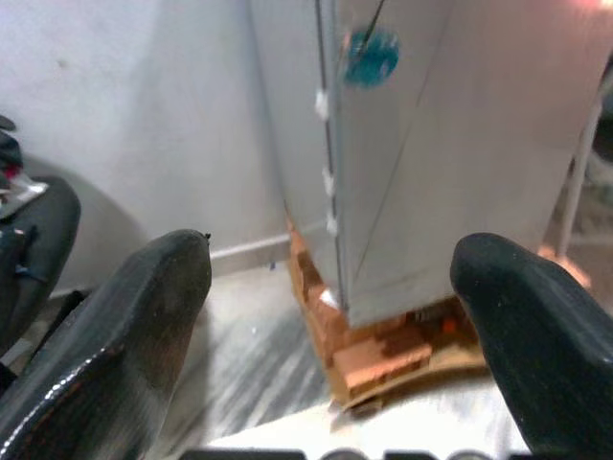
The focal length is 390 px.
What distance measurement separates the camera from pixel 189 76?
0.832m

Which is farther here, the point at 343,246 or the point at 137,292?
the point at 343,246

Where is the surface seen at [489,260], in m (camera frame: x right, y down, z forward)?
(0.040, 0.007, 0.086)

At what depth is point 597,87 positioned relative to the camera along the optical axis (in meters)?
0.596

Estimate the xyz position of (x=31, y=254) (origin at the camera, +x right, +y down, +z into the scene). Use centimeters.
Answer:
(-46.2, 4.1, 64.6)

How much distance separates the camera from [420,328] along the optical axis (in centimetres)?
95.5

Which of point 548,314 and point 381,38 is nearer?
point 548,314

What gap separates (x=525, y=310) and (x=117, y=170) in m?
0.967

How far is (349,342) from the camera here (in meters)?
0.875

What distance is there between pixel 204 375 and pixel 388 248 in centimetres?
57.2

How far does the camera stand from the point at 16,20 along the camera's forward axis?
72.5 centimetres

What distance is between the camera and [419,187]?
581mm

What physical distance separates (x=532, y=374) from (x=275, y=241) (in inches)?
41.57

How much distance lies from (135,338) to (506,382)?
2.82 inches

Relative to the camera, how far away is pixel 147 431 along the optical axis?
7.0 centimetres

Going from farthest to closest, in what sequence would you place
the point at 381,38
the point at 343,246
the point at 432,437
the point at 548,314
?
the point at 432,437 > the point at 343,246 > the point at 381,38 > the point at 548,314

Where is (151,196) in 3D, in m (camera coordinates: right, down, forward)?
(-0.383, -0.080, 0.951)

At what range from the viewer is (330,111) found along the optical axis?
18.79 inches

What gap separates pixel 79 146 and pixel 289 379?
27.67 inches

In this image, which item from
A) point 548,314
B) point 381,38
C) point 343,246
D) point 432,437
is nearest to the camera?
point 548,314

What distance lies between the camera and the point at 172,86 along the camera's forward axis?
2.738ft

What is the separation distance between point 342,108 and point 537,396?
43.7 centimetres
